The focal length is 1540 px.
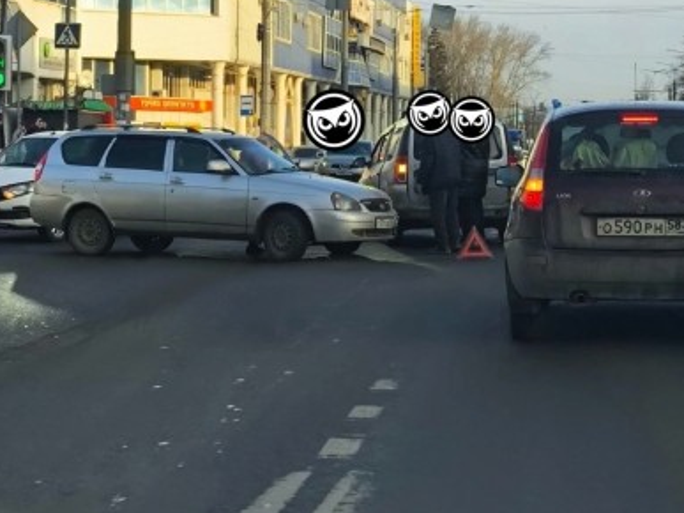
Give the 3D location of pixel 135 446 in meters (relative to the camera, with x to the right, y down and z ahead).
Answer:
(-1.04, 0.96, 7.77)

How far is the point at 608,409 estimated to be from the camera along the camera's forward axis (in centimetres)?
869

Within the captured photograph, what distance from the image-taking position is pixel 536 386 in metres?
9.48

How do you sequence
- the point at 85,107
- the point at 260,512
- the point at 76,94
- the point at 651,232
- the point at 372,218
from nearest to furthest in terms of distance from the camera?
the point at 260,512
the point at 651,232
the point at 372,218
the point at 85,107
the point at 76,94

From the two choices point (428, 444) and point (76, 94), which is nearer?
point (428, 444)

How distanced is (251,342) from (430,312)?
7.56 ft

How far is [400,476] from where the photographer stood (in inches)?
275

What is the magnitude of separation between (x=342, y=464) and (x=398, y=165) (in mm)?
14252

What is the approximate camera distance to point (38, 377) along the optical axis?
9.98 metres

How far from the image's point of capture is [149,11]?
68595mm

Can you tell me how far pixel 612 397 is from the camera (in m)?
9.09

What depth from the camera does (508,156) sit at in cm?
2250

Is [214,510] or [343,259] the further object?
[343,259]

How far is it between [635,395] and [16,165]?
15.3 meters

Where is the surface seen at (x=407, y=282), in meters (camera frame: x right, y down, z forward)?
(0.68, 0.27, 16.17)

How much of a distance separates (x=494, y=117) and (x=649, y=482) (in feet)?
51.8

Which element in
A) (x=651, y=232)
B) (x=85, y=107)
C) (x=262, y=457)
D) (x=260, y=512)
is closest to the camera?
(x=260, y=512)

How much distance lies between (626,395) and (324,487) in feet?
9.61

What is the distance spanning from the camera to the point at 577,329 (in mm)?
12146

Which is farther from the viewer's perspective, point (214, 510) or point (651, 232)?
point (651, 232)

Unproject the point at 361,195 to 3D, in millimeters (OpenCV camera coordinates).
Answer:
(236, -742, 18743)

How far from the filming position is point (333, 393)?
9331mm

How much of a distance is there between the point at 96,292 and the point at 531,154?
5.56 meters
